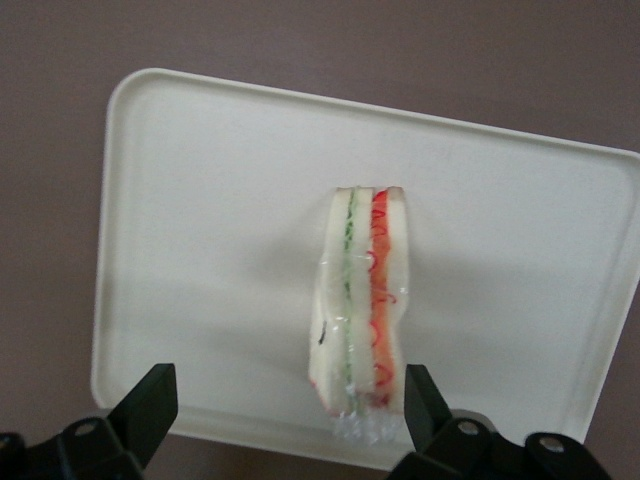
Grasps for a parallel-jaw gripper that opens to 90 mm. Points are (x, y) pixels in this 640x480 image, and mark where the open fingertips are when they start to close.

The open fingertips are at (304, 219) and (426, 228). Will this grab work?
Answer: No

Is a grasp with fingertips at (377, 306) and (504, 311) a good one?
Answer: No

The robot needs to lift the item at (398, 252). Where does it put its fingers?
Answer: [[295, 306], [420, 319]]

